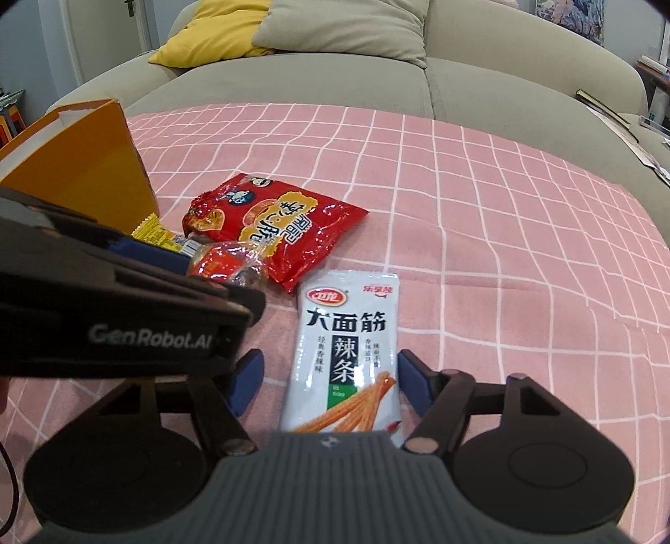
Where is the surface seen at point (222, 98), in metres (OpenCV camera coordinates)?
(-0.189, -0.321, 0.455)

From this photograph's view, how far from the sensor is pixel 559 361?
0.153 meters

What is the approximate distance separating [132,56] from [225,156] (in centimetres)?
279.8

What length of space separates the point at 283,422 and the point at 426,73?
755 mm

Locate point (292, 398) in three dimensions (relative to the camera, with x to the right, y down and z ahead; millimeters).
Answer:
(-18, 54, 140)

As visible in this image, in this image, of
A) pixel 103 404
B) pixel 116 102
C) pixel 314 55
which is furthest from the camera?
pixel 314 55

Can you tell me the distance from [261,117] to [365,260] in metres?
0.289

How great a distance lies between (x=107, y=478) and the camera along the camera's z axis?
0.039 meters

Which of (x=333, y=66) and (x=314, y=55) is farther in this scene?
(x=314, y=55)

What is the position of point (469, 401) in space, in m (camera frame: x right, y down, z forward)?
(0.038, 0.033, 0.077)

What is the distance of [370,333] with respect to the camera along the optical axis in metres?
0.161

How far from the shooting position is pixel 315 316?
169 millimetres

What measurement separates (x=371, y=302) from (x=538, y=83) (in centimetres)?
108.9

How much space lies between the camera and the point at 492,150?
0.320 m

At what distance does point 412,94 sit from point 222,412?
56.9cm

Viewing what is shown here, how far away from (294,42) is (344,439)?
862 mm

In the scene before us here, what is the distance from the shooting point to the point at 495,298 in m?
0.182

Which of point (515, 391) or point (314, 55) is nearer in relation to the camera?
point (515, 391)

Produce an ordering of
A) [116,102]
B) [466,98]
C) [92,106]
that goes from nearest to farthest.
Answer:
[116,102], [92,106], [466,98]

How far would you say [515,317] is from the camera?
17.3 centimetres

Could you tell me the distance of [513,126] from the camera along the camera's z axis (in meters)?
0.393

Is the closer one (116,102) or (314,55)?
(116,102)

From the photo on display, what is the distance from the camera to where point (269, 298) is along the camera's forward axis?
190 millimetres
